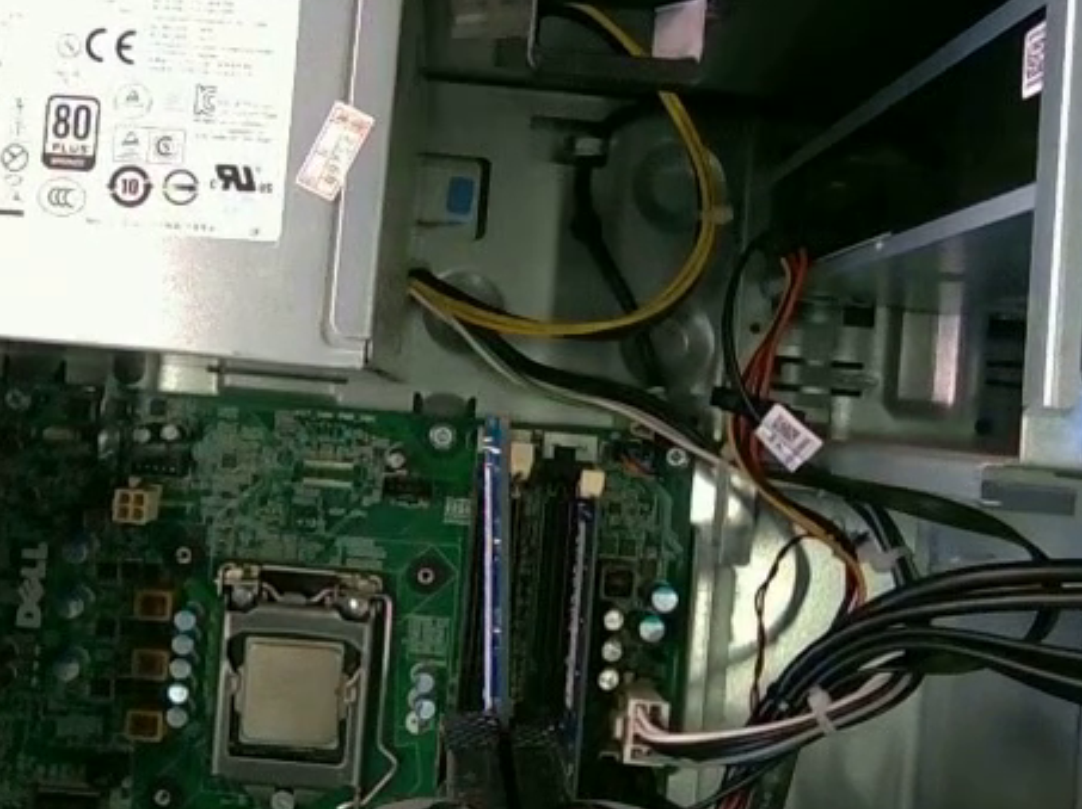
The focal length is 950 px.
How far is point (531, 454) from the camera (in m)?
0.286
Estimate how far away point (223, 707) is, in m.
0.285
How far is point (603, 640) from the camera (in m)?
0.286
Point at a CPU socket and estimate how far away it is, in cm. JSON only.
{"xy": [297, 628], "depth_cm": 28.6}
